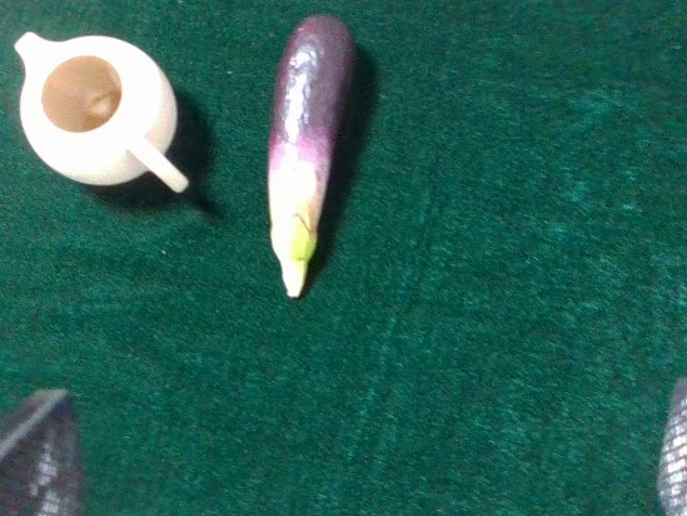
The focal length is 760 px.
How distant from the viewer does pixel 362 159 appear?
480 mm

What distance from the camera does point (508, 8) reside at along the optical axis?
497mm

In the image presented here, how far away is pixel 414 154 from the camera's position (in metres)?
0.478

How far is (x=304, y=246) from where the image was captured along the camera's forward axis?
0.449 m

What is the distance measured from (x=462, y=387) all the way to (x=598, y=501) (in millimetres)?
94

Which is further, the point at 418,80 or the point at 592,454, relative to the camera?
the point at 418,80

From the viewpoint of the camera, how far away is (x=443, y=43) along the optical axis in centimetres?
49.4

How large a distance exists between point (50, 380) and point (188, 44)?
230 mm

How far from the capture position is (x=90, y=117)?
477mm

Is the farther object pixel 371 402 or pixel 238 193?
pixel 238 193

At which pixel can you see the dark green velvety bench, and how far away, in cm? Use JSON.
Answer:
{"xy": [533, 319], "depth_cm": 45.0}

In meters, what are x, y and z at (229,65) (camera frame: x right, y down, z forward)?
(-0.075, -0.126, 0.500)

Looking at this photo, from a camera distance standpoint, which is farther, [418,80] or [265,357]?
[418,80]

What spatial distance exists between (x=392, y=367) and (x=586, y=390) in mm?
111

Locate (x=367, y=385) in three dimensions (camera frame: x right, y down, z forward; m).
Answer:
(0.014, 0.074, 0.448)

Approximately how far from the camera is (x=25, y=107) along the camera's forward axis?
44.0cm

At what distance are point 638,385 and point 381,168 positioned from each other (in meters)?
0.197

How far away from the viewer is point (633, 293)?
45.0 cm
